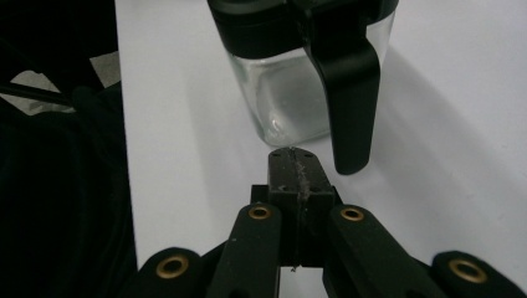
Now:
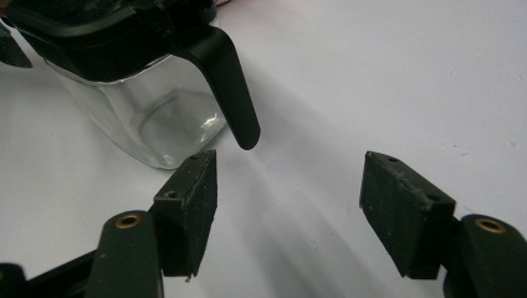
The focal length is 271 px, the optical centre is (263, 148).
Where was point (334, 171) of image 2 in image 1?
[514, 187]
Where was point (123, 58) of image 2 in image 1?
moved
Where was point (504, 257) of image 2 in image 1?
on the gripper
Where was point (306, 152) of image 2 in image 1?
[474, 155]
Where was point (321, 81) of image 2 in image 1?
[495, 68]
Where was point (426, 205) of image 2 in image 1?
on the gripper
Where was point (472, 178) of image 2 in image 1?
out of view
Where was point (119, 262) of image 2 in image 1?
on the gripper
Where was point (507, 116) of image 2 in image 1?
out of view
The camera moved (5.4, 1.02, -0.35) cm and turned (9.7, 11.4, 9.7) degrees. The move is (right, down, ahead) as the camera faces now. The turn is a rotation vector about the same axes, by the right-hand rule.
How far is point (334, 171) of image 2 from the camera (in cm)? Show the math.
In image 1: (514, 187)
Lens distortion: small
Without the rotation = (514, 187) rotated by (-9.7, -11.4, -9.7) degrees = (439, 192)
Shift in x = 439 - 334 = 105 px
Pixels from centre = 439 - 263 = 176 px
Depth = (focal length * move right - pixels from centre * move ahead) / shift = (271 * 5.4 - 176 * (-0.35)) / 105 = (1463.4 - (-61.6)) / 105 = 1525 / 105 = 14.5 cm
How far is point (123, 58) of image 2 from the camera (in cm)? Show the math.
In image 1: it moved, so can't triangulate
Depth by eye ~ 10.2 cm
